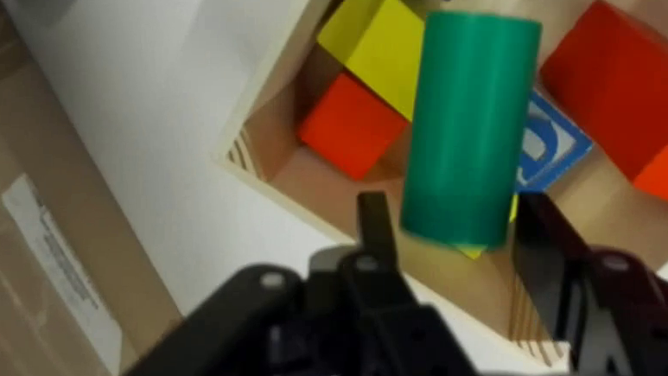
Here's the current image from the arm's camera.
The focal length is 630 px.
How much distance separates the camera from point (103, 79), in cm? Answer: 27.8cm
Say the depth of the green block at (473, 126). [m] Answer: 0.161m
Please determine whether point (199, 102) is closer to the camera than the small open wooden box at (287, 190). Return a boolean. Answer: false
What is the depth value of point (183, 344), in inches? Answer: 4.0in
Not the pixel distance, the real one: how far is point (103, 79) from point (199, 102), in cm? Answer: 4.6cm
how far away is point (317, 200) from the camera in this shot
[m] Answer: 0.213m
